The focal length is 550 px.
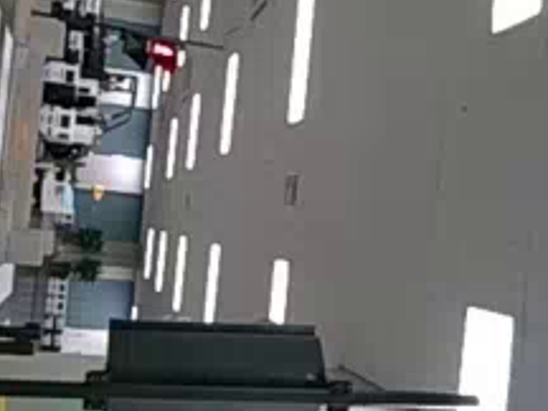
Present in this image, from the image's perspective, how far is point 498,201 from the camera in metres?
2.346

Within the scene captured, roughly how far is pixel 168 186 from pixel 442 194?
8.285m

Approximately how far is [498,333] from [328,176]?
181.5 cm

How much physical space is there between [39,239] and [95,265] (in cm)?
586.7

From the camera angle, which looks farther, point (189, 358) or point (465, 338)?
point (465, 338)

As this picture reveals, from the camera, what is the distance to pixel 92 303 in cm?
1242.6

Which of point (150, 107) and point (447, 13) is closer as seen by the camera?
point (447, 13)

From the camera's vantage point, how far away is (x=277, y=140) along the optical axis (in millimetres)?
4876

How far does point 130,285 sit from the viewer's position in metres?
12.674

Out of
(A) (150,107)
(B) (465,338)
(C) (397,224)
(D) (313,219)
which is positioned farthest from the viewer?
(A) (150,107)

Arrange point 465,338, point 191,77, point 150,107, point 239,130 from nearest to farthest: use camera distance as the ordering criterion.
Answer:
point 465,338 < point 239,130 < point 191,77 < point 150,107

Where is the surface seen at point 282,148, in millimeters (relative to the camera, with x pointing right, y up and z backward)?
(56, 486, -4766)

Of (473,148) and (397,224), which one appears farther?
(397,224)

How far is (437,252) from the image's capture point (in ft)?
8.734

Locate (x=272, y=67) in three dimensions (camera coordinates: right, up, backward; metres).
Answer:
(-0.033, 1.296, -5.230)

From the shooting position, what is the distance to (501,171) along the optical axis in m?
2.345

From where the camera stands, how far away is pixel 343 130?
145.74 inches

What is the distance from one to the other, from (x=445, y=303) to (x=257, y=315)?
2621mm

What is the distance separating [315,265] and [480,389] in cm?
172.0

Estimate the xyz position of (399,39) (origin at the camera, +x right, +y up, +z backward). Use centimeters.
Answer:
(67.5, 91.9, -318.1)

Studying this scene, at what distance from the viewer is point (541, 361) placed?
2.050 meters

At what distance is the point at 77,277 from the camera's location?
12016 millimetres

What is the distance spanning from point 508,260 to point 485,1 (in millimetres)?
1137
